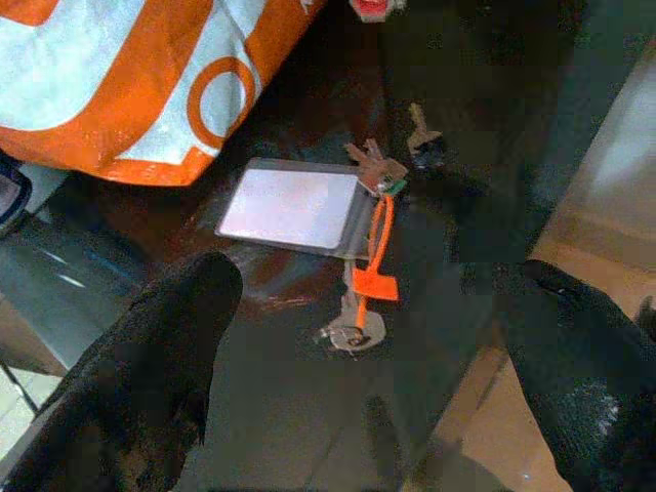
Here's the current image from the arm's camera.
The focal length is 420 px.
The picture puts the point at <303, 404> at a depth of 21cm.
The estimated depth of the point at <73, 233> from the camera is 32cm.
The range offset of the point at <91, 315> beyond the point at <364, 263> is 6cm.
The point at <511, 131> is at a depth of 25cm.
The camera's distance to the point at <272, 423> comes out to 21cm.
